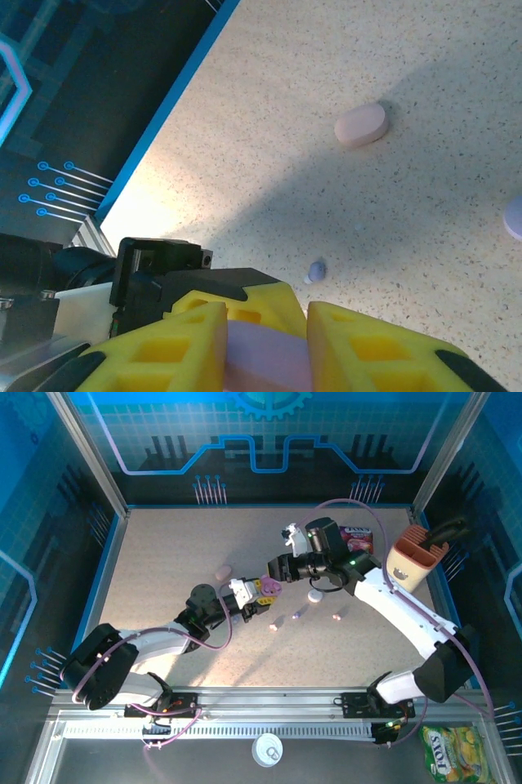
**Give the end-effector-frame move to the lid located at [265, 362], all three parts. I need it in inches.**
Left 0.0 in, down 0.3 in, back 0.3 in.

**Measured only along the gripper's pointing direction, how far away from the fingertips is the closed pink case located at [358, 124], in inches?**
Approx. 11.6 in.

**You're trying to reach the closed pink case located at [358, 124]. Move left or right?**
Right.

